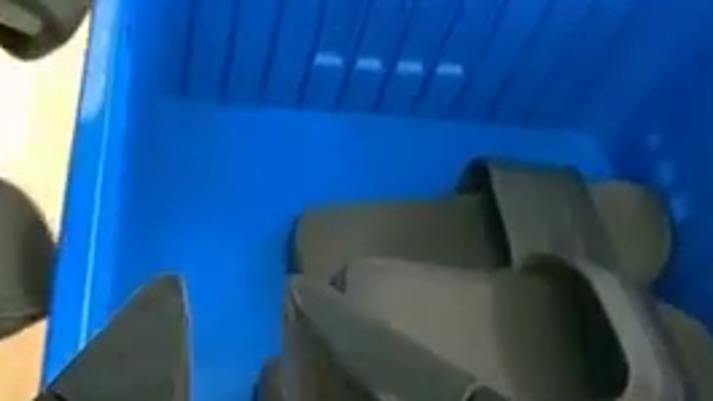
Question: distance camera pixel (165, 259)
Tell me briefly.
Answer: Pixel (165, 259) has a depth from the camera of 62.9 cm.

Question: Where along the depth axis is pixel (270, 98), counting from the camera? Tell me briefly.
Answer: Pixel (270, 98) is at a depth of 72.6 cm.

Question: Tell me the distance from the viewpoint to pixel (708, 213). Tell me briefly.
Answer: The distance between the lens and pixel (708, 213) is 64.9 cm.

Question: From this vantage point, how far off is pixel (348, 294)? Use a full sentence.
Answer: As far as I can tell, pixel (348, 294) is 49.4 cm from the camera.

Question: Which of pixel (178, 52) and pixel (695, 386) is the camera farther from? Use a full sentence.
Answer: Between pixel (178, 52) and pixel (695, 386), the greater distance from the camera belongs to pixel (178, 52).

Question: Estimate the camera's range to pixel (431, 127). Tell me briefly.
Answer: The camera sees pixel (431, 127) at a depth of 76.5 cm.

